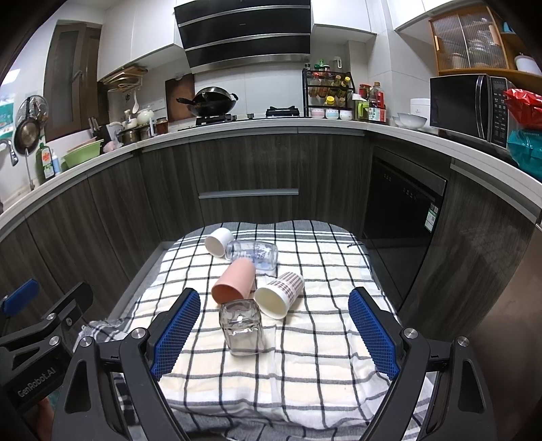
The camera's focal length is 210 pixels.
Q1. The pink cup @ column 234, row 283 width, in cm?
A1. 7.2 centimetres

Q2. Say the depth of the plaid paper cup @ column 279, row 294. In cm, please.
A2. 36.7 centimetres

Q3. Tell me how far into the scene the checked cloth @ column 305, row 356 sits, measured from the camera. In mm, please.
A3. 317 millimetres

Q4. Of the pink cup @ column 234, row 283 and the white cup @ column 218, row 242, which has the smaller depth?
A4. the pink cup

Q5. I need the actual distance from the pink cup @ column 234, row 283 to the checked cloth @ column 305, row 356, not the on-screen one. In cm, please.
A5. 19.4 centimetres

